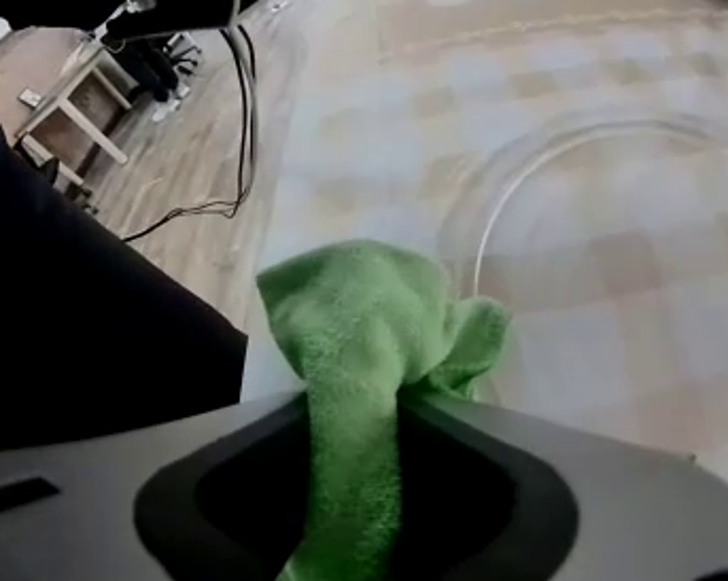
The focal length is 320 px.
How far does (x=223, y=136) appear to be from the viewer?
172.3 cm

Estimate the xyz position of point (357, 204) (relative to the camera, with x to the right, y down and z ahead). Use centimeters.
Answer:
(-0.4, -5.2, 18.7)

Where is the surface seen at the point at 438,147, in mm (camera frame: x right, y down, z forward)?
(47, -88, 184)

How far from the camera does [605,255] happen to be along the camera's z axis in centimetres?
12.8

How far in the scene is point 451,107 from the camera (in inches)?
7.66

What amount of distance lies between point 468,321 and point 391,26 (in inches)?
12.73

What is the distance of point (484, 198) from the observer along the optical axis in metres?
0.160

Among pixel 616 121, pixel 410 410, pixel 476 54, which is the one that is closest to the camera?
pixel 410 410

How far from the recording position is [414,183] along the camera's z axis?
17.9cm

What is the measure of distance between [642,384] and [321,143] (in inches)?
9.40

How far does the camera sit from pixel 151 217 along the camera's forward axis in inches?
64.72

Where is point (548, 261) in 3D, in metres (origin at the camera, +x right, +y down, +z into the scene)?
(0.086, -0.011, 0.137)

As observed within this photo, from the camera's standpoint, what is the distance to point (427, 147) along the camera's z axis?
0.187 m

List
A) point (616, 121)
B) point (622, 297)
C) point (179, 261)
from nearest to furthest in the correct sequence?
point (622, 297) → point (616, 121) → point (179, 261)

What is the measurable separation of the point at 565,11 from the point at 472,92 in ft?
0.531

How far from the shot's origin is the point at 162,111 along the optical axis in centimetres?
219.4

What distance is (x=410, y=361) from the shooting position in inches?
4.32

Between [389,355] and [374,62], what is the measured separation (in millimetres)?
268

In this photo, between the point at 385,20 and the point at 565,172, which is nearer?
the point at 565,172

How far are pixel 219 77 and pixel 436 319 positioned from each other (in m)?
2.967

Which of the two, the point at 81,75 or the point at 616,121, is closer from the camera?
the point at 616,121

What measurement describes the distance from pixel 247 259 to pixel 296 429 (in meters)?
1.283

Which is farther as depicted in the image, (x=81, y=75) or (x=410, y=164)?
(x=81, y=75)
